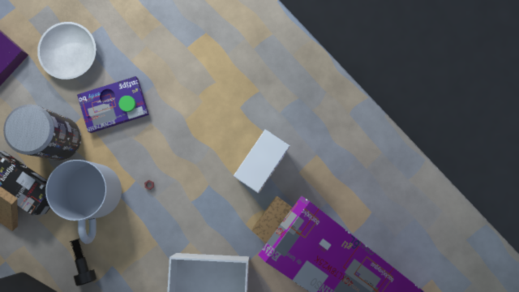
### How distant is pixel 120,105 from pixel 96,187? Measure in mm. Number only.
128

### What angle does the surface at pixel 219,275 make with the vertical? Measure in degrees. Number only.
90

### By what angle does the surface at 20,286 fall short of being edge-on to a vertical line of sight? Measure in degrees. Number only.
0

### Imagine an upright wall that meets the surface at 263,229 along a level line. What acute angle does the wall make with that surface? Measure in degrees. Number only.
90

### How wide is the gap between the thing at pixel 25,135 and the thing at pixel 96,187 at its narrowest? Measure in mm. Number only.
21

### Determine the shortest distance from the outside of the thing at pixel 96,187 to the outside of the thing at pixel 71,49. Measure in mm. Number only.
127

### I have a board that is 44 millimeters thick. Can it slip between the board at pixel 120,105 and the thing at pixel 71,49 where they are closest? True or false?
False

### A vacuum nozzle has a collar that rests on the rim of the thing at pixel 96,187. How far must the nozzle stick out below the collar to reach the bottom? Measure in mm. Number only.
82

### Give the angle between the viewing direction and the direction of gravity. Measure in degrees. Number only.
5

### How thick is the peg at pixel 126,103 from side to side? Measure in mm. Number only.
23

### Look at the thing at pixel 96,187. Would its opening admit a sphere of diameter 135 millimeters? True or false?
False

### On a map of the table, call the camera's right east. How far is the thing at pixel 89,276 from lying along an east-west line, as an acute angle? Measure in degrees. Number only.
73

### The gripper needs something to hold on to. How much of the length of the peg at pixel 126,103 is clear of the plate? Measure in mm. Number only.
9

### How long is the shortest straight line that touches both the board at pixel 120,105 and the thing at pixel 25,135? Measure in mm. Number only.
13

